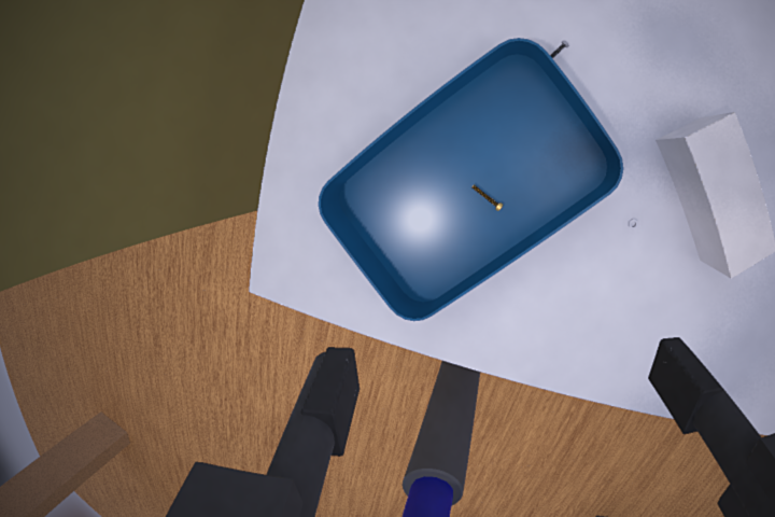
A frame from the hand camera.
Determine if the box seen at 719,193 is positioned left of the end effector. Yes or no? No
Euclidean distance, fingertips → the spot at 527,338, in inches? 13.5 in
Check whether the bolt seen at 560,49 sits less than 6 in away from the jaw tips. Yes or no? No
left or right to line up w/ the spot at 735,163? Right
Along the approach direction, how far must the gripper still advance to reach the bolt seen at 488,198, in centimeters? 30.2 cm
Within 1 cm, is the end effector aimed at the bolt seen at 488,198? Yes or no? No
